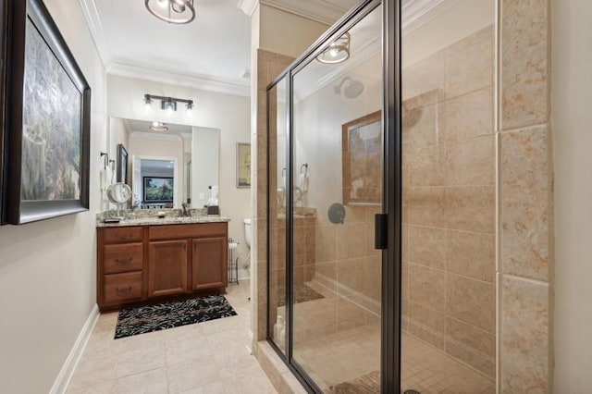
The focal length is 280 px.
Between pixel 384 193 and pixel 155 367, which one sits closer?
pixel 384 193

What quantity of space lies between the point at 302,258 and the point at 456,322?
3.59 ft

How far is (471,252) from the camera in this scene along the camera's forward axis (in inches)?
70.0

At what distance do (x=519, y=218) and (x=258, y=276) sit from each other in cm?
169

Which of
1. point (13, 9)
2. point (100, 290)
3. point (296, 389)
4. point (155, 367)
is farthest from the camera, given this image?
point (100, 290)

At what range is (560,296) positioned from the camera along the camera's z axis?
20.6 inches

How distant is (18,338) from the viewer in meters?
1.13

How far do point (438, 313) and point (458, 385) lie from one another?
16.1 inches

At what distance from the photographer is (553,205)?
1.75 ft

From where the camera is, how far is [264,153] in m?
2.03

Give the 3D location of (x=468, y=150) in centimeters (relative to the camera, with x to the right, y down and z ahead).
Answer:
(110, -30, 178)

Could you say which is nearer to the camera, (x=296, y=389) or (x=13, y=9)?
(x=13, y=9)

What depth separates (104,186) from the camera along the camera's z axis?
295 cm

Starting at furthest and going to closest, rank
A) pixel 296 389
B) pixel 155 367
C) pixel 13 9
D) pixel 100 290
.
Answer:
pixel 100 290 > pixel 155 367 > pixel 296 389 > pixel 13 9

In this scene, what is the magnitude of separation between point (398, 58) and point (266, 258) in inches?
58.9

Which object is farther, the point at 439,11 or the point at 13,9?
the point at 439,11

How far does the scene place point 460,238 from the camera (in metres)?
1.83

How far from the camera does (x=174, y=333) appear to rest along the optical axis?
2324 mm

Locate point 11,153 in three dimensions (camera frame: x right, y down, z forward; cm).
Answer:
(-103, -16, 102)

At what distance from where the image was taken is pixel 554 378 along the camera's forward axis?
1.72ft

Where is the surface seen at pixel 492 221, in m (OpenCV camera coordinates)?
(1.17, 0.15, 1.67)

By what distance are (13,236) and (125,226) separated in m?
1.78

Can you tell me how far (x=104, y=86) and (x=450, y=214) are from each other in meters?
3.54
